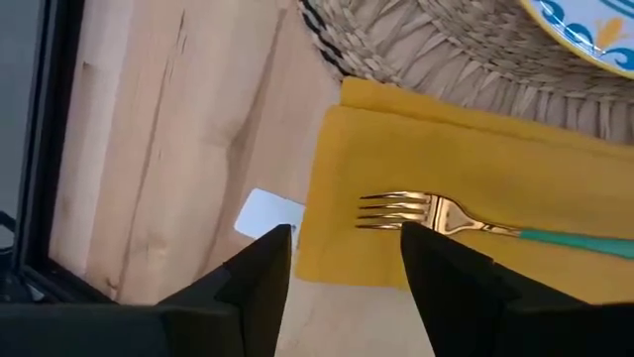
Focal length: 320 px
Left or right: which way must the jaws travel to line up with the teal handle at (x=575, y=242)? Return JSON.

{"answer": "right"}

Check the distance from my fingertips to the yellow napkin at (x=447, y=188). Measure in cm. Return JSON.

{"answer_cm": 10.1}

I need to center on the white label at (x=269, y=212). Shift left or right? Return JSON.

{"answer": "left"}

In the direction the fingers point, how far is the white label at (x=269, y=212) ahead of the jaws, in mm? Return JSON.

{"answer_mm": 122}

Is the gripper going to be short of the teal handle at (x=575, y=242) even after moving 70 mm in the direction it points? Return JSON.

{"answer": false}

